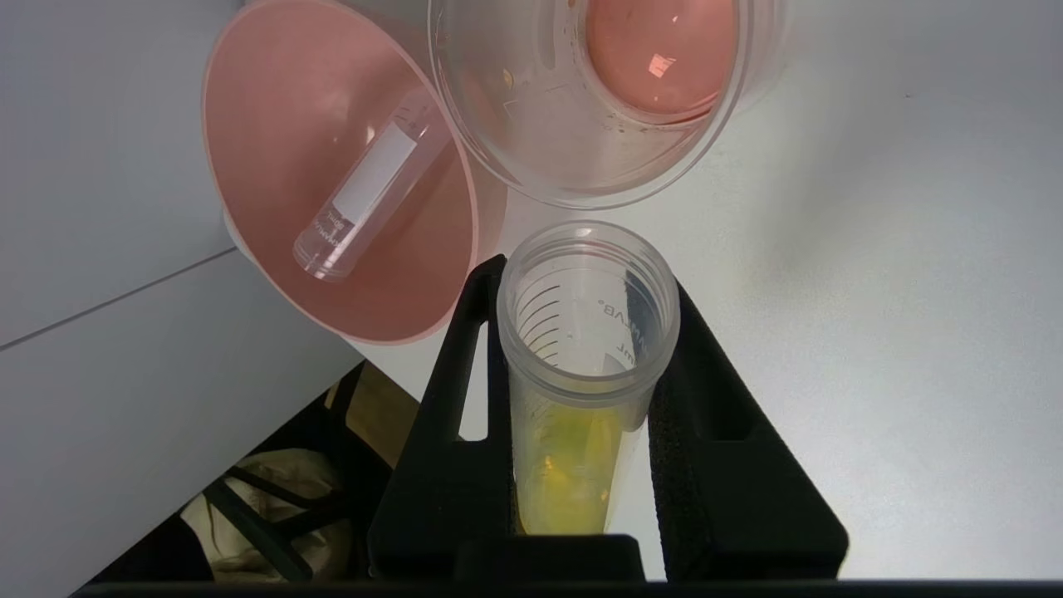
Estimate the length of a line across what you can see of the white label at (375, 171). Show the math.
Physical size ~ 4.9 cm
Edge pixels: (344, 216), (404, 133)
Size in the image = sqrt((404 - 344)**2 + (216 - 133)**2) = 102 px
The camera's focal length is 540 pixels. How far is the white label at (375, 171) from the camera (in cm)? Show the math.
Distance from the camera = focal length * physical size / size in the image = 540 * 4.9 / 102 = 25.9 cm
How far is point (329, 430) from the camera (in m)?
1.066
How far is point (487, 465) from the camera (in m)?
0.074
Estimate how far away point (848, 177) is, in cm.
20.6
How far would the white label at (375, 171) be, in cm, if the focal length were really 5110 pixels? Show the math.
Distance from the camera = focal length * physical size / size in the image = 5110 * 4.9 / 102 = 245.5 cm
